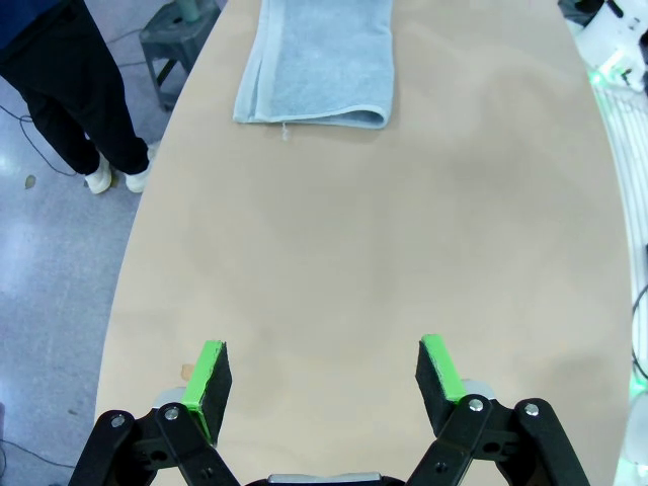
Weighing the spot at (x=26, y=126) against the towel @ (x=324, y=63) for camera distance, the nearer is the towel @ (x=324, y=63).
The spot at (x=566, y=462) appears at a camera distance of 6.4 cm.
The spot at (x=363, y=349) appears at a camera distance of 32.9 cm.
